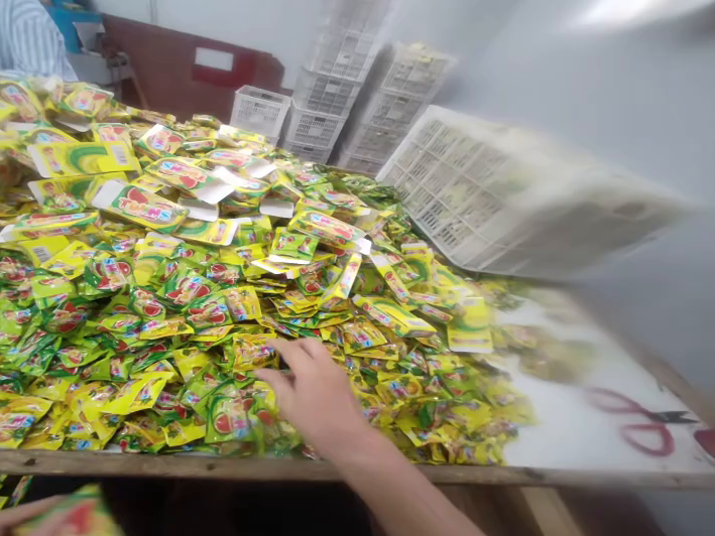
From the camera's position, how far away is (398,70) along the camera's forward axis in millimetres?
2317

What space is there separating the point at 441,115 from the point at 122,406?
1121mm

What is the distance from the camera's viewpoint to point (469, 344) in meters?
0.557

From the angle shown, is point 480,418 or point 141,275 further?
point 480,418

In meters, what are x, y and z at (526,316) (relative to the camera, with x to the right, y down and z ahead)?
(0.357, 0.147, 0.855)

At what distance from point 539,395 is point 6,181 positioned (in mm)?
946

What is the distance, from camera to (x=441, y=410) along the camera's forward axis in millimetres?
436

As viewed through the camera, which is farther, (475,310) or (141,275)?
(475,310)

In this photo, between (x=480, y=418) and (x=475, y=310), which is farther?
(x=475, y=310)

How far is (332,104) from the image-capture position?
2.496 metres

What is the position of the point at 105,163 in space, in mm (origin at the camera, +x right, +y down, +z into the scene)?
(-357, -203, 376)

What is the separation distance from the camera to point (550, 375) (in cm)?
69.1

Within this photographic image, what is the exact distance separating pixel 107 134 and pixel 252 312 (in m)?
0.474

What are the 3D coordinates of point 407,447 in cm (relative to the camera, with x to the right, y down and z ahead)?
(5.3, 29.7, 42.7)

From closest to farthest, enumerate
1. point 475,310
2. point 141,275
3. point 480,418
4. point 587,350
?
1. point 141,275
2. point 480,418
3. point 475,310
4. point 587,350

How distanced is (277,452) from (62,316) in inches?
12.42

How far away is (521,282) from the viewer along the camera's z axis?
3.096 feet

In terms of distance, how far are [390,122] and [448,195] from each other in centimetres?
214.1

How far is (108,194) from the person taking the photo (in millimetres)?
353

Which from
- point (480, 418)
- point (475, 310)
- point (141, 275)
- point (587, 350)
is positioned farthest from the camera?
point (587, 350)

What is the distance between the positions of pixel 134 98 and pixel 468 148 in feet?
11.057

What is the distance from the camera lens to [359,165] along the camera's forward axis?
299.0 cm

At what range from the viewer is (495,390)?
586mm
